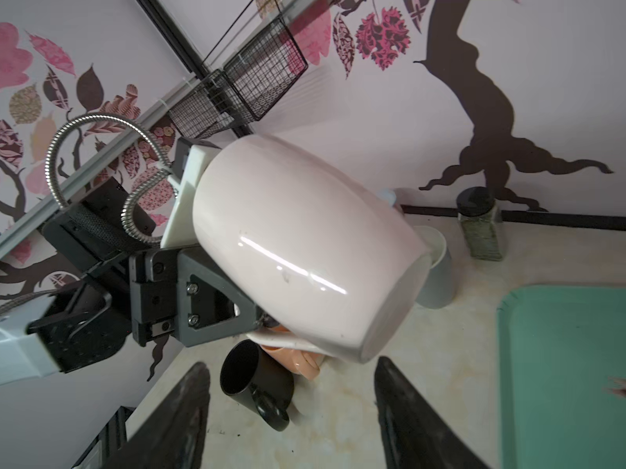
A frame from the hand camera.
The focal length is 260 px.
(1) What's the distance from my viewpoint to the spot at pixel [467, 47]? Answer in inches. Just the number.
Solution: 14
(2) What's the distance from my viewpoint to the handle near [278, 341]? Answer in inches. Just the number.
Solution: 6
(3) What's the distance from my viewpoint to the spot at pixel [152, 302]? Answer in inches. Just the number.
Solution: 7
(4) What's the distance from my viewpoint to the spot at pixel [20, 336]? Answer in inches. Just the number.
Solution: 8
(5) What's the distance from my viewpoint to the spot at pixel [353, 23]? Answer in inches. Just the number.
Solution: 16
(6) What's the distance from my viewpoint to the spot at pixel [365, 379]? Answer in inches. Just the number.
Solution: 16
